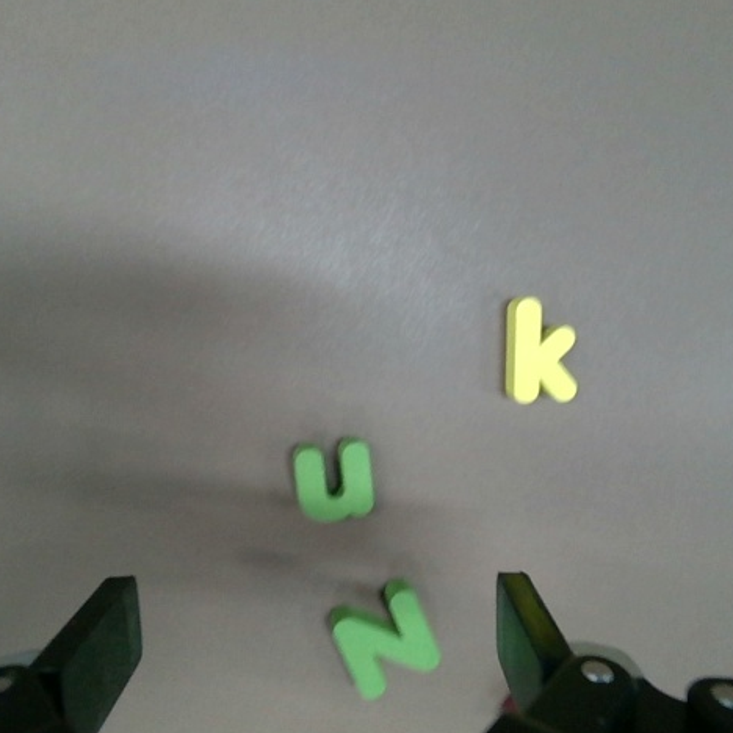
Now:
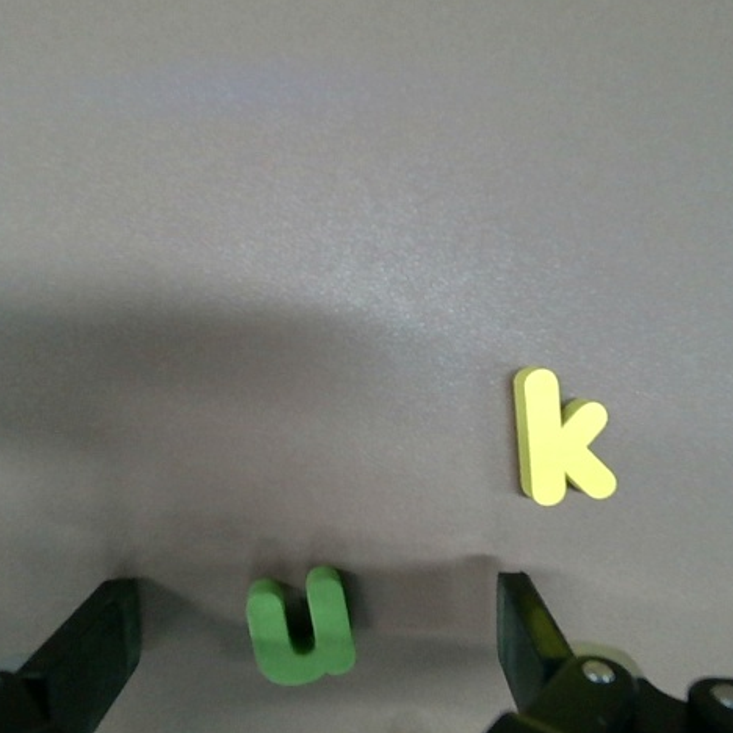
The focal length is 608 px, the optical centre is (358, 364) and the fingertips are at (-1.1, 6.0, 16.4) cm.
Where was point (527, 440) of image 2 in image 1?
[513, 354]
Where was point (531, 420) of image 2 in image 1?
[518, 338]
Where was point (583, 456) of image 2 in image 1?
[554, 368]
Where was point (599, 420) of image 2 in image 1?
[569, 341]
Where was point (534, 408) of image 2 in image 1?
[521, 329]
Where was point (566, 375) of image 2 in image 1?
[546, 306]
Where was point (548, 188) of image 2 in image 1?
[547, 160]
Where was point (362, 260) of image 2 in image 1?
[382, 213]
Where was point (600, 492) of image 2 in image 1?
[565, 396]
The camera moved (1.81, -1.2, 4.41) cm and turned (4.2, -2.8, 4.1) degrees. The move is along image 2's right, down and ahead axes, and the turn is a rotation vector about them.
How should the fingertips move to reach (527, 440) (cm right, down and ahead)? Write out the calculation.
Same point in image 1: (513, 354)
Lens distortion: small
With the camera's turn undone = (513, 354) rotated by (-4.2, 2.8, -4.1) degrees = (546, 386)
Disparity in y = 386 - 440 = -54 px
Pixels from centre = 386 - 364 = 22 px
Depth = (focal length * move down - pixels from centre * move ahead) / disparity = (608 * (-1.2) - 22 * 4.41) / (-54) = (-729.6 - 97.02) / (-54) = -826.62 / (-54) = 15.3 cm
Right of the camera = (x - centre x) * depth / focal length = (527 - 358) * 15.3 / 608 = 4.3 cm
Down from the camera = (y - centre y) * depth / focal length = (440 - 364) * 15.3 / 608 = 1.9 cm
From the fingertips = (right, down, depth) - fingertips = (4.3, 1.9, 15.3) - (-1.1, 6.0, 16.4) = (5.4, -4.1, -1.1) cm
Between the fingers? no
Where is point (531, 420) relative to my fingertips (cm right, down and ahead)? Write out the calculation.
Same point in image 1: (518, 338)
Lens distortion: small
With the camera's turn undone = (518, 338) rotated by (-4.2, 2.8, -4.1) degrees = (549, 370)
Disparity in y = 370 - 420 = -50 px
Pixels from centre = 370 - 364 = 6 px
Depth = (focal length * move down - pixels from centre * move ahead) / disparity = (608 * (-1.2) - 6 * 4.41) / (-50) = (-729.6 - 26.46) / (-50) = -756.06 / (-50) = 15.1 cm
Right of the camera = (x - centre x) * depth / focal length = (531 - 358) * 15.1 / 608 = 4.3 cm
Down from the camera = (y - centre y) * depth / focal length = (420 - 364) * 15.1 / 608 = 1.4 cm
From the fingertips = (right, down, depth) - fingertips = (4.3, 1.4, 15.1) - (-1.1, 6.0, 16.4) = (5.4, -4.6, -1.3) cm
Between the fingers? no
